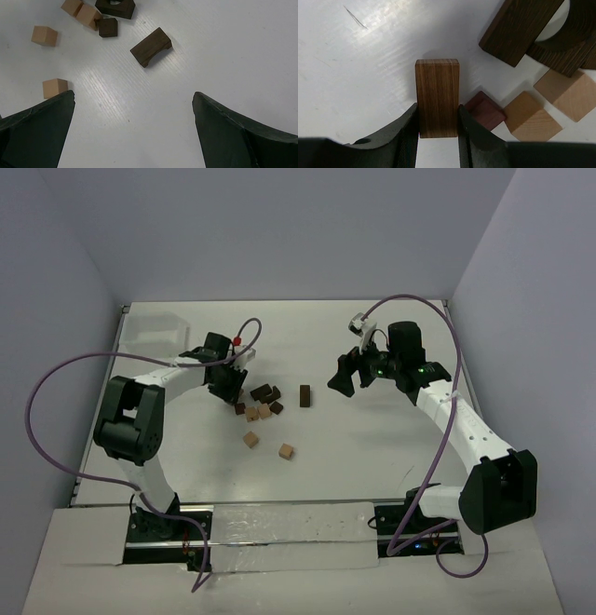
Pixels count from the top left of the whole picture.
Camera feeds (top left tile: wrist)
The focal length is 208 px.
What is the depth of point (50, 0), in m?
0.412
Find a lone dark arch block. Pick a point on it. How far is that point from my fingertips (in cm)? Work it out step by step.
Where the fingertips would meet: pixel (132, 96), depth ≈ 14.9 cm
Lone dark arch block: pixel (150, 46), depth ≈ 31.8 cm
Forward = object depth - fingertip depth = 31.8 - 14.9 = 16.9 cm
Right of the fingertips ≈ 2.1 cm
Down from the fingertips ≈ -5.4 cm
Distance = √(forward² + right² + down²) = √(16.9² + 2.1² + (-5.4)²) = 17.9 cm
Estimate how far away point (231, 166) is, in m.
0.085
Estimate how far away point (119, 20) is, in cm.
37.0
